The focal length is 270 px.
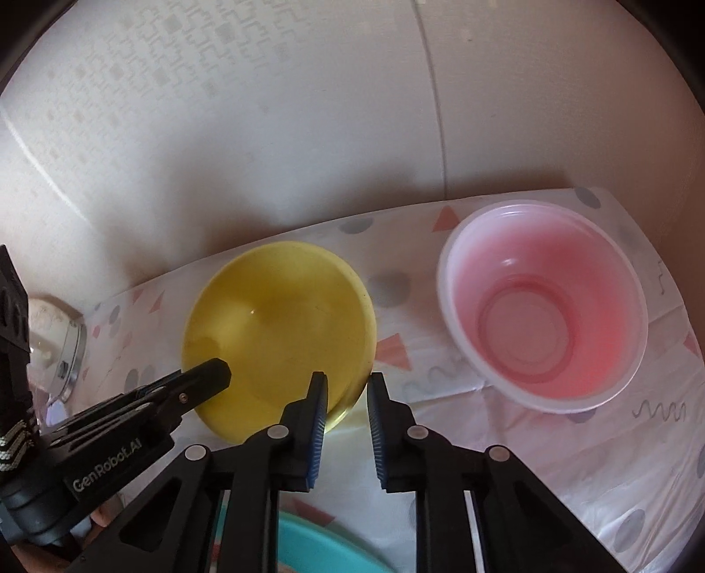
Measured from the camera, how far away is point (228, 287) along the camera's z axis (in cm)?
15.7

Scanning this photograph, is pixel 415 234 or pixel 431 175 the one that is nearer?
pixel 415 234

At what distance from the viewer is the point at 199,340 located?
0.147 metres

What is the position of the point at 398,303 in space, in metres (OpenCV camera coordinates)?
(0.033, -0.003, 0.173)

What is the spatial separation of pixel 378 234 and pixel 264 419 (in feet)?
0.515

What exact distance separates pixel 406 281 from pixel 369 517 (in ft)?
0.487

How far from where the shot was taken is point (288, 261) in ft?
0.513

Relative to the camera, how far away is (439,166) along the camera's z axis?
224mm

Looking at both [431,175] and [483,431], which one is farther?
[431,175]

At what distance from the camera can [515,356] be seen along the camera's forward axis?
5.21 inches

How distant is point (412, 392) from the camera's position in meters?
0.142

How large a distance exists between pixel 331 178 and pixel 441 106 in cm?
12.0

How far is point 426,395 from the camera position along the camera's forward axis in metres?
0.139

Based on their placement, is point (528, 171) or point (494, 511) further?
point (528, 171)

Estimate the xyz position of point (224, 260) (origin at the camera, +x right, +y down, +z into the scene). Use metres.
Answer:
(-0.124, -0.048, 0.254)

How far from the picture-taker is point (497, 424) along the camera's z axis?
118 millimetres

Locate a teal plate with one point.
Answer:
(326, 542)

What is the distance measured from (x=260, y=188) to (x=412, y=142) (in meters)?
0.145
